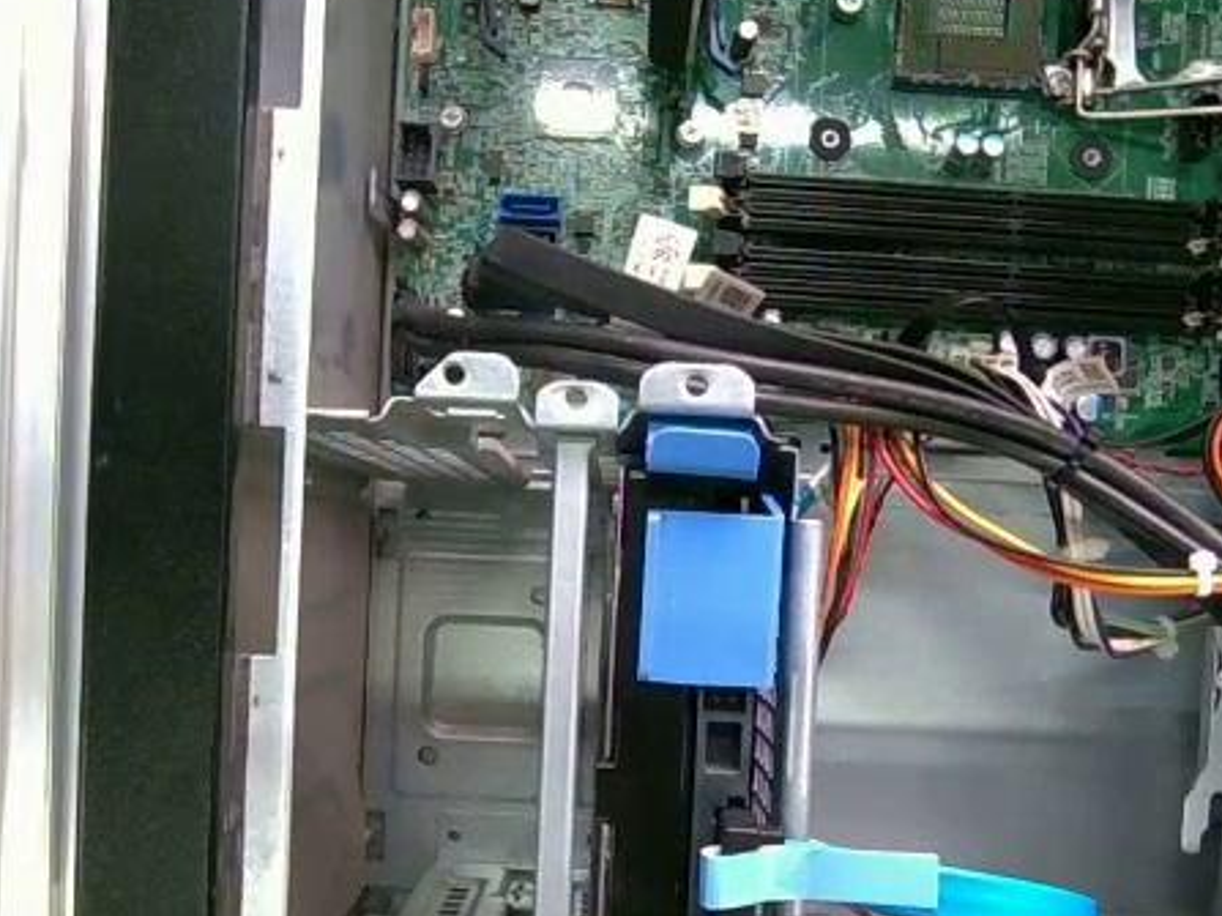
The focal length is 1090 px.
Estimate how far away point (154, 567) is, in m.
0.14
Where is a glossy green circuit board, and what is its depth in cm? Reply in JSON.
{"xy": [572, 118], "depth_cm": 29.8}
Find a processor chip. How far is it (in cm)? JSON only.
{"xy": [971, 9], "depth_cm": 30.0}
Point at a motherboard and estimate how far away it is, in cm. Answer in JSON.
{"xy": [832, 99], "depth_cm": 30.1}
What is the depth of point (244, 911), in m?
0.15
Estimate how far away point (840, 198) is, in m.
0.29
